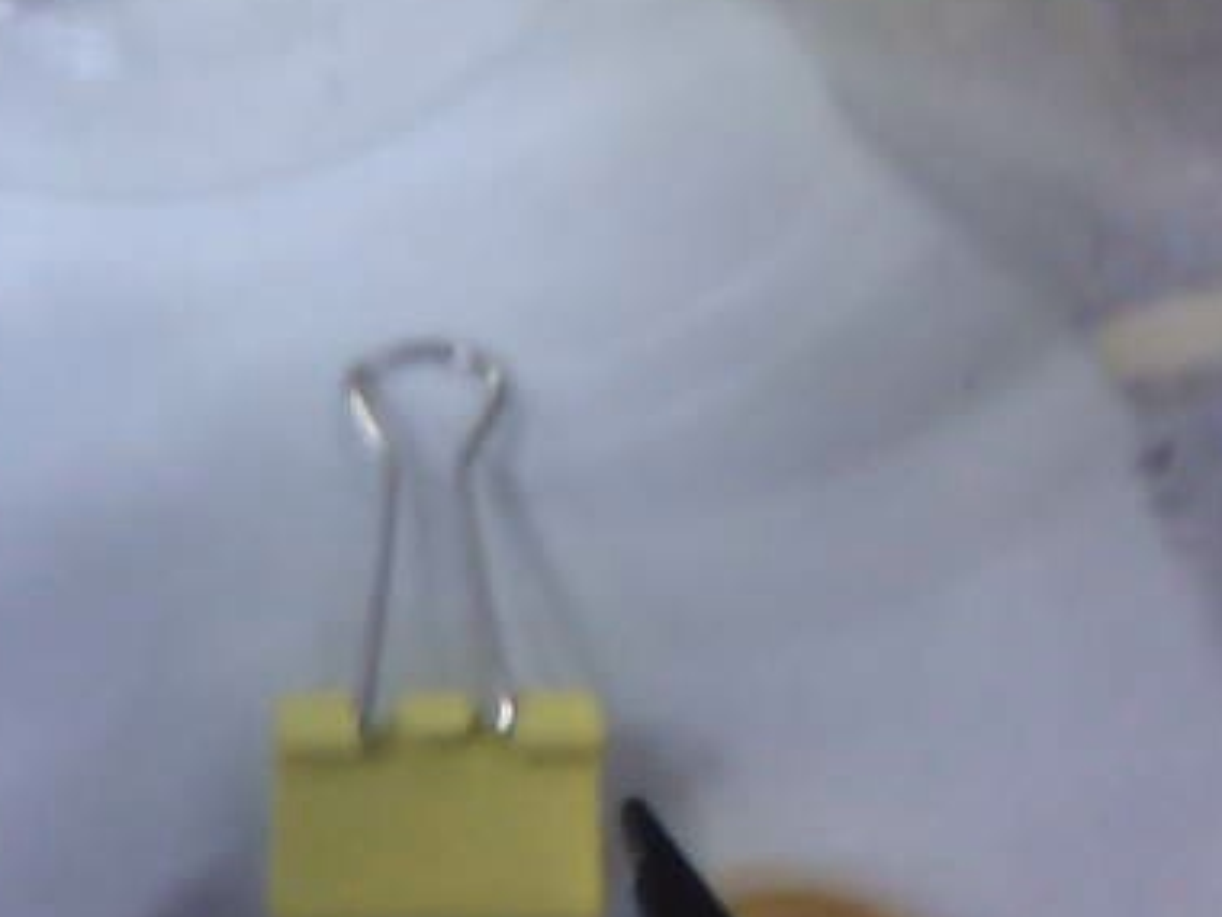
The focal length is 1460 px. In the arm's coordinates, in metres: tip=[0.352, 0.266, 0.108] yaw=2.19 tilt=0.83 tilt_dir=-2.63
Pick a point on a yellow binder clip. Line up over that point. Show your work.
Yellow binder clip: pixel (438, 809)
Going straight down, the gripper lands at: (292, 802)
Error right in the picture ≈ 0.011 m
Error up in the picture ≈ 0.000 m
Picture right, in the arm's axes = (cos(yaw), sin(yaw)) = (cos(2.19), sin(2.19)) = (-0.580, 0.814)
Picture up, in the arm's axes = (-sin(yaw), cos(yaw)) = (-0.814, -0.580)
Move = error right × picture right + error up × picture up = 0.011 × (-0.580, 0.814) + 0.000 × (-0.814, -0.580) = (-0.006, 0.009) m
Goal = tip + move = (0.352, 0.266) + (-0.006, 0.009) = (0.346, 0.275) m
Distance to move = √((-0.006)² + 0.009²) = 0.011 m
Lined up before moving (within 0.02 m)? 0.011 < 0.02, so yes
